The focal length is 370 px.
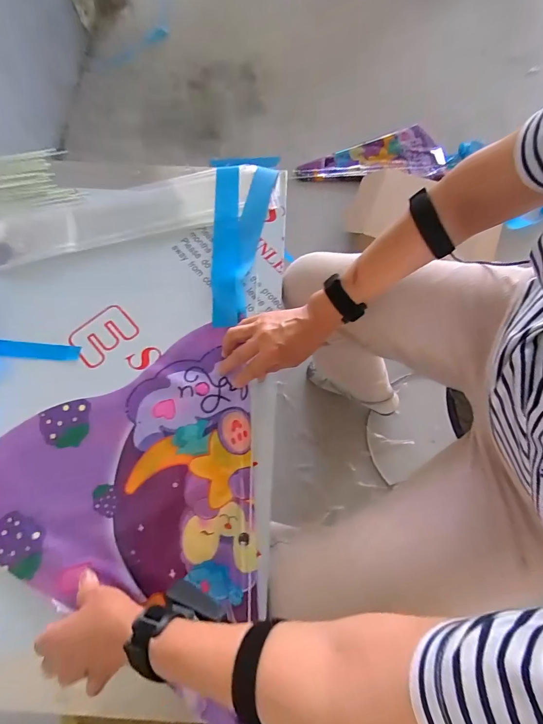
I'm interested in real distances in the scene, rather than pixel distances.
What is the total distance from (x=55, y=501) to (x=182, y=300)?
327 mm

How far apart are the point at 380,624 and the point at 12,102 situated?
147.0cm

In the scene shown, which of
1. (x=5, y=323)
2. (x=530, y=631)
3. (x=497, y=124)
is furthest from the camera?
(x=497, y=124)

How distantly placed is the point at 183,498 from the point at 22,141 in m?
1.256

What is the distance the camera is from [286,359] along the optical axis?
0.480 metres

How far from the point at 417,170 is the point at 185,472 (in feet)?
3.736

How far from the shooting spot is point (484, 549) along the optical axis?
41.9cm

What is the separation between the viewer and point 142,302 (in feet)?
1.855

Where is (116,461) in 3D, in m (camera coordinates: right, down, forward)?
(-0.210, 0.134, 0.495)

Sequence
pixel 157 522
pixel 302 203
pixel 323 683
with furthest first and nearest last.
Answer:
pixel 302 203, pixel 157 522, pixel 323 683

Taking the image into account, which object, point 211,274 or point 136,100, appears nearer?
point 211,274

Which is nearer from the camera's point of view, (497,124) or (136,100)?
(136,100)

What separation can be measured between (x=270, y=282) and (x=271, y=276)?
0.011m

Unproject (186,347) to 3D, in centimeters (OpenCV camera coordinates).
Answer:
(-12.7, -2.1, 54.4)

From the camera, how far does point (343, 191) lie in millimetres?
1148

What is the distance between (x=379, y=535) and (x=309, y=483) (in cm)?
46.4

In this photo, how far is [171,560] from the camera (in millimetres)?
456

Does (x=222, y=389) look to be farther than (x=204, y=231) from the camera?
No

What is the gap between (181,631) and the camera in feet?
1.042

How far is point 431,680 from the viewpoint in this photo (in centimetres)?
19.3

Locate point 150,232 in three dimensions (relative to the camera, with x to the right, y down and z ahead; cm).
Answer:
(-19.7, -21.0, 59.5)

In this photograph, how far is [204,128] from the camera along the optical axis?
1266mm

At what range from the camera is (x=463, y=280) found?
484 millimetres
